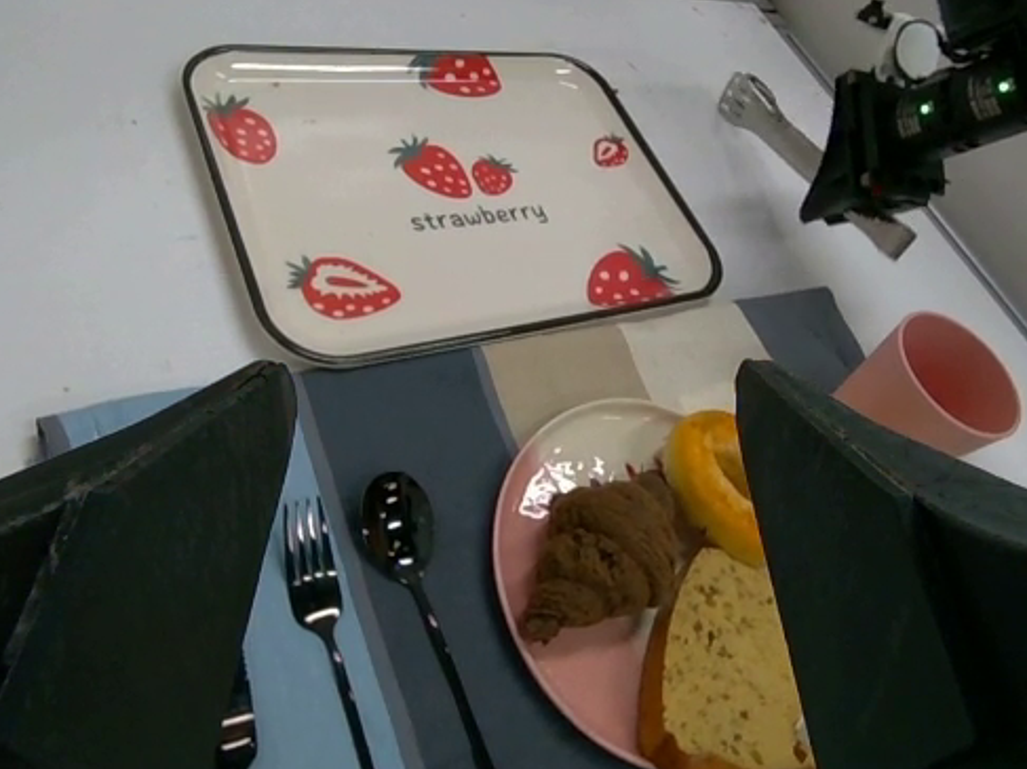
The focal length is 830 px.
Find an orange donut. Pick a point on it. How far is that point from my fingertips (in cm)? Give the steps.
Where the fingertips would meet: pixel (513, 375), depth ≈ 14.9 cm
Orange donut: pixel (705, 472), depth ≈ 46.5 cm
Ahead = object depth - fingertip depth = 46.5 - 14.9 = 31.6 cm
Right of the fingertips ≈ 9.6 cm
Down from the fingertips ≈ 8.9 cm
Total distance = sqrt(ahead^2 + right^2 + down^2) = sqrt(31.6^2 + 9.6^2 + 8.9^2) = 34.2 cm
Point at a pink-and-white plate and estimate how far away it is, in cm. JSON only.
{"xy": [589, 673], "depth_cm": 41.2}
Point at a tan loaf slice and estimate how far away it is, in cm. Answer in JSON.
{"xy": [720, 706], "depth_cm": 40.0}
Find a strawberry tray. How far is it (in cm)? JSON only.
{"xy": [443, 199], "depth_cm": 58.1}
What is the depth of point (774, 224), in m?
0.726
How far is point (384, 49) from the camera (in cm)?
64.0
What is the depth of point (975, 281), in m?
0.800
